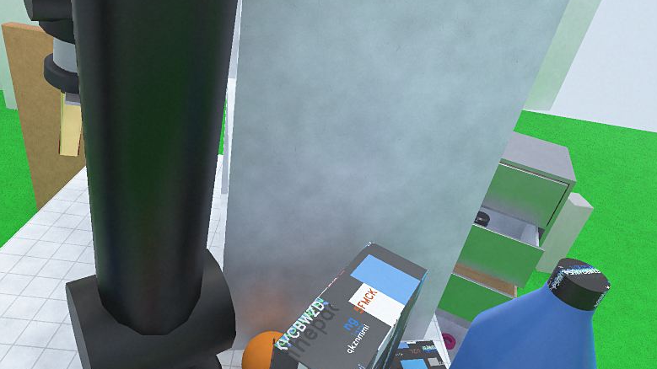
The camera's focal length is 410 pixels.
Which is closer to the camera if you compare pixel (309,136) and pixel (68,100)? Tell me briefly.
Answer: Of pixel (309,136) and pixel (68,100), the one in front from the camera's view is pixel (309,136).
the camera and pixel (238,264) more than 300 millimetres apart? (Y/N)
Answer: Y.
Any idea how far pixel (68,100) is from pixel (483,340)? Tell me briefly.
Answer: Pixel (68,100) and pixel (483,340) are 529 millimetres apart.
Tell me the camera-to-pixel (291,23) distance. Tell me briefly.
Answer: The distance between the lens and pixel (291,23) is 330 millimetres.
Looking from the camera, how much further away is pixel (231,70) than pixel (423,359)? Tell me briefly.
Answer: Along the optical axis, pixel (231,70) is offset behind pixel (423,359) by 136 millimetres.
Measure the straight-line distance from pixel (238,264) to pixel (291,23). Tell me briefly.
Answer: The distance from pixel (238,264) to pixel (291,23) is 258 millimetres.
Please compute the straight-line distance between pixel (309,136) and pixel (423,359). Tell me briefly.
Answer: The estimated distance from pixel (423,359) to pixel (309,136) is 334 millimetres.
